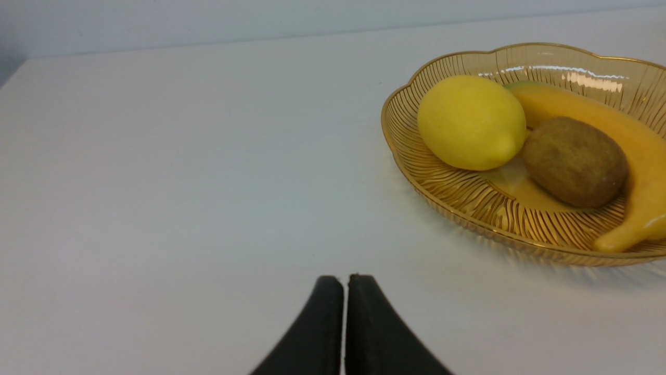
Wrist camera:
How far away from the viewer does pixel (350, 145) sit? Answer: The camera is 39.4 centimeters from pixel (350, 145).
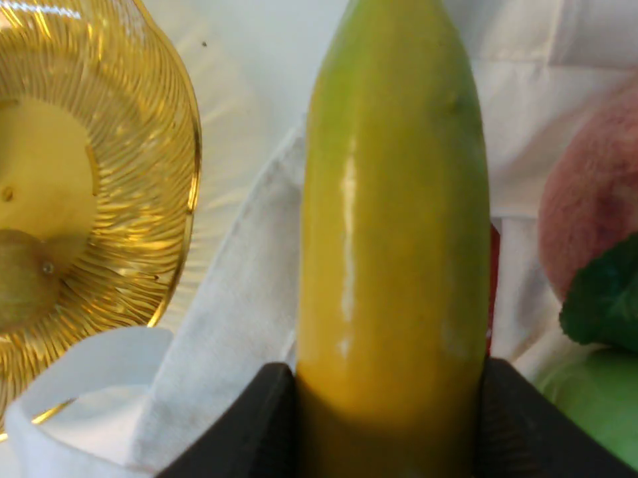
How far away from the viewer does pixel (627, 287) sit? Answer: The camera is 13.5 centimeters from pixel (627, 287).
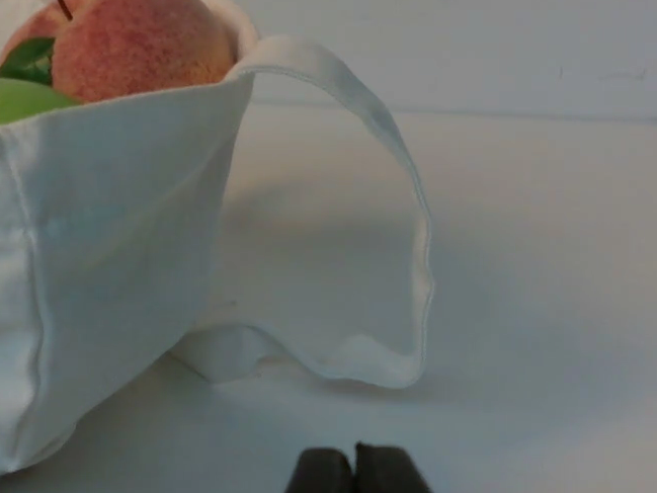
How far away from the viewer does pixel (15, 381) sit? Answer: The camera is 22.2 centimeters from pixel (15, 381).
